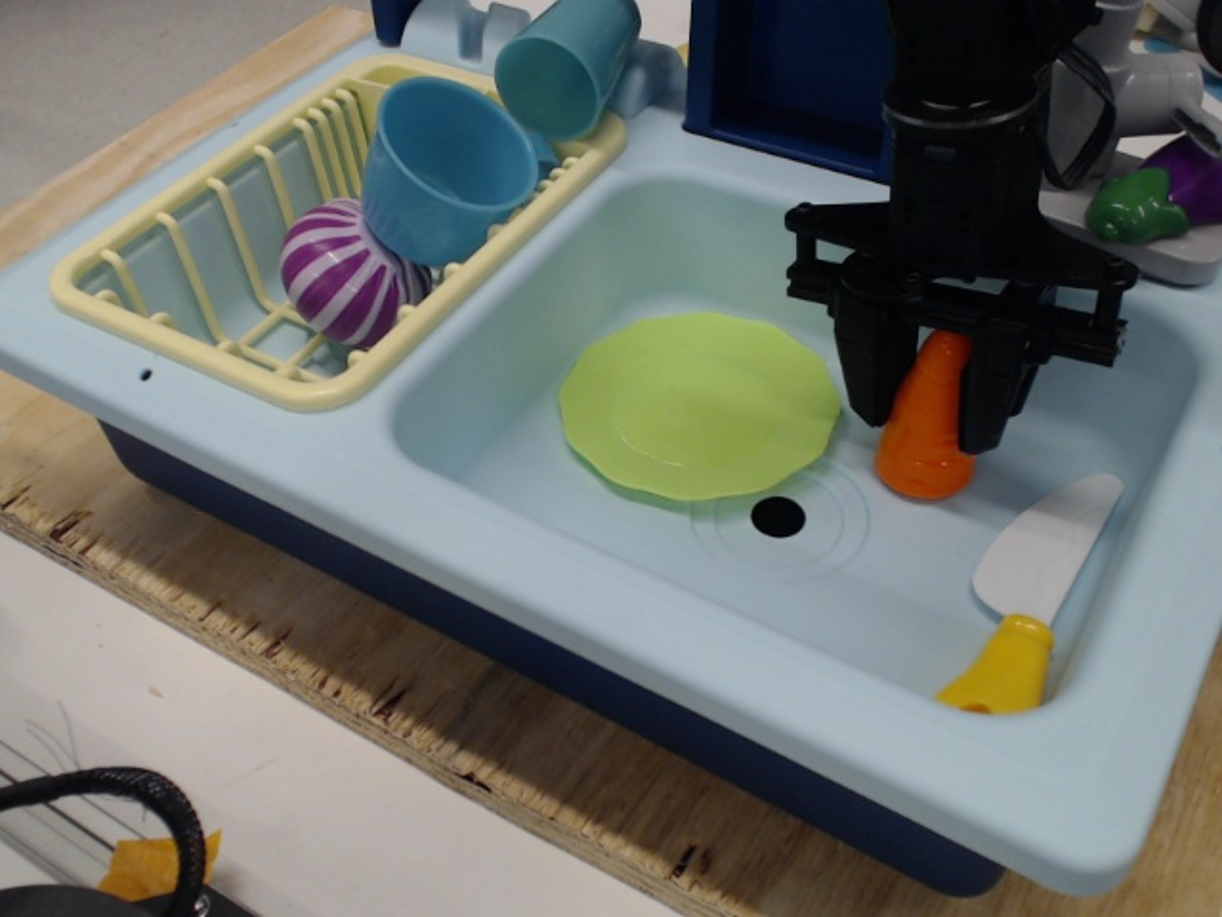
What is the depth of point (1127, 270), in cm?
30.8
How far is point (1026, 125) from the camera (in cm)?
31.3
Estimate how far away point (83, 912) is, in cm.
25.9
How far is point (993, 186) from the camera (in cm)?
30.6
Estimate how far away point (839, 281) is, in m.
0.349
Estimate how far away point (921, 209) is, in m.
0.318
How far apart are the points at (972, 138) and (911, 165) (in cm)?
1.9
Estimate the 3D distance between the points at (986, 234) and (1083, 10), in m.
0.059
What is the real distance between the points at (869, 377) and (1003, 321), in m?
0.050
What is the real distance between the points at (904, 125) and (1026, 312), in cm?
6.6
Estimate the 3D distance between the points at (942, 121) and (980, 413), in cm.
9.4
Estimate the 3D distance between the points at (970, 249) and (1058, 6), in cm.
6.4
